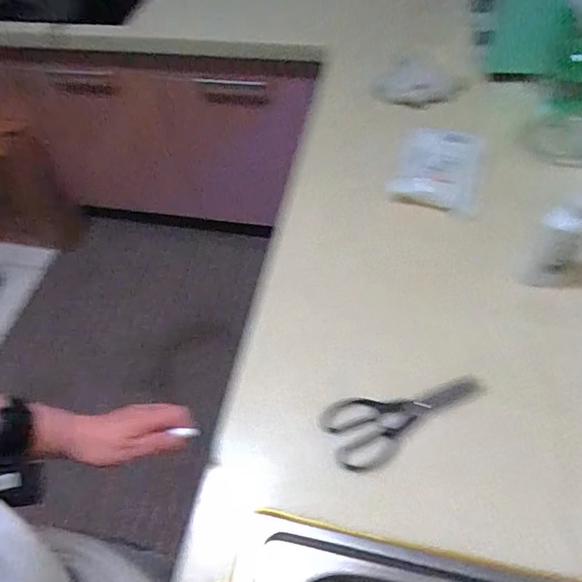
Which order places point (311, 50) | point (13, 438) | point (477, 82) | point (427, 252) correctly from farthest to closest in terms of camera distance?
point (311, 50) > point (477, 82) > point (427, 252) > point (13, 438)

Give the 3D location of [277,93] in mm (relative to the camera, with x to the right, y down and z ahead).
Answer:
(-34, -519, 1209)

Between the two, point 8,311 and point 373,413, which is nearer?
point 373,413

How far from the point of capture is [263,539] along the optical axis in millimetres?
504

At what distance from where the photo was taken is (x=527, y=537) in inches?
20.12

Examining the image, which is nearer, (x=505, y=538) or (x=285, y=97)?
(x=505, y=538)

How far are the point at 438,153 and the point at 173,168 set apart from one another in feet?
3.76

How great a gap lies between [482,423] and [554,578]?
0.16 metres

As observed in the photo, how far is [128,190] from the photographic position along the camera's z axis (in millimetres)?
1719

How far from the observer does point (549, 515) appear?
0.51 meters

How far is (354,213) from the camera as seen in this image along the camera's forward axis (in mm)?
786

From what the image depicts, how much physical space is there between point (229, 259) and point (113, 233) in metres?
0.44

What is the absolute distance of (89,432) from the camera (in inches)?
18.28

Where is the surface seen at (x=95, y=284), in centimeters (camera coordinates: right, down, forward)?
(-72.5, -2.5, 170.9)

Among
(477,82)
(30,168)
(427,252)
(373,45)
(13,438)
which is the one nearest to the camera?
(13,438)

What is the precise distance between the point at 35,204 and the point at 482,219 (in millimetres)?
1636

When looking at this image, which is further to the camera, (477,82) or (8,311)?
(8,311)

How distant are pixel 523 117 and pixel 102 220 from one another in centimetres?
149.3

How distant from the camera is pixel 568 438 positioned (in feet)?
1.69

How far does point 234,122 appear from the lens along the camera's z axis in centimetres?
136.7

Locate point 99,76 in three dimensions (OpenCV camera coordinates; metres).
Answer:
(-0.504, -0.565, 1.214)

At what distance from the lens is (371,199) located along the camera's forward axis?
31.18 inches

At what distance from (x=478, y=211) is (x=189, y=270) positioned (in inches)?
48.21
